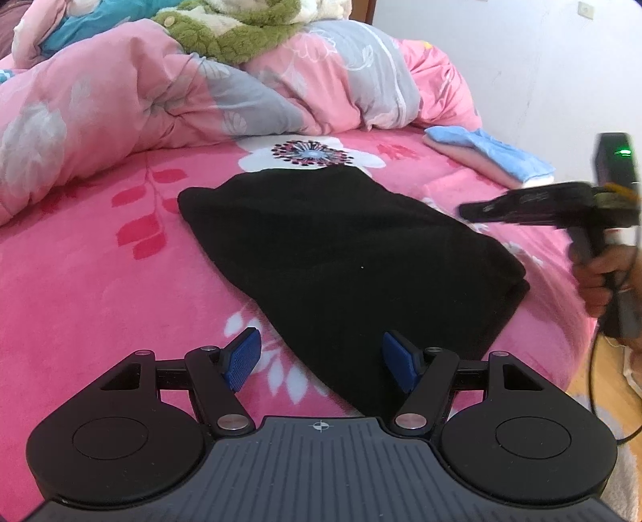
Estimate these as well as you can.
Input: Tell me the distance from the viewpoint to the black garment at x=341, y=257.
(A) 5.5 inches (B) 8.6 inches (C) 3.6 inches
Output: (B) 8.6 inches
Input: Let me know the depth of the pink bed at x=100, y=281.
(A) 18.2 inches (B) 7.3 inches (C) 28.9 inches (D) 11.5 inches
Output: (B) 7.3 inches
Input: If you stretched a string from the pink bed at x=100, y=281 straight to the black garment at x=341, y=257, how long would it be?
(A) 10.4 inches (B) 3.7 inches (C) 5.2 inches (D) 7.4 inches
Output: (D) 7.4 inches
